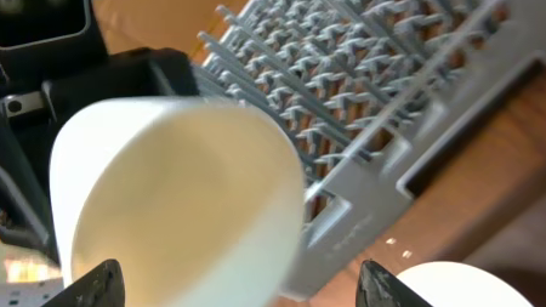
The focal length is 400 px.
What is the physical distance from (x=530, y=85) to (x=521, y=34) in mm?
59

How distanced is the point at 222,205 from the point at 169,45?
749 millimetres

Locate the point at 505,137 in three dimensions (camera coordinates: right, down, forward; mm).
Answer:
(189, -13, 339)

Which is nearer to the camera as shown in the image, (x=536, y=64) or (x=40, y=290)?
(x=536, y=64)

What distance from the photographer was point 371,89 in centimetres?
43.3

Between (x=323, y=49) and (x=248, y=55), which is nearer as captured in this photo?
(x=323, y=49)

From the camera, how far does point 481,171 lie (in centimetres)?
34.3

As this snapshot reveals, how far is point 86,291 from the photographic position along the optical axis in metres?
0.071

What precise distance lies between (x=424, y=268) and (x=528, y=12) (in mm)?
195

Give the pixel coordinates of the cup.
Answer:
(178, 225)

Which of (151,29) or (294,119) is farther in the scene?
(151,29)

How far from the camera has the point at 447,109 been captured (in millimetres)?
322

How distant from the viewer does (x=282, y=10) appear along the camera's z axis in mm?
624

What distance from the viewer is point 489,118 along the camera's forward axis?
0.355 m

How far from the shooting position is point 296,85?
21.06 inches

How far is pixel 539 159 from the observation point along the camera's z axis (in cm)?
31.6

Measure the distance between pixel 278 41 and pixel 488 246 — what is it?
1.353 feet

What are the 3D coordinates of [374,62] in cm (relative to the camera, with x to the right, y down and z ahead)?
(11.1, -10.1, 44.8)
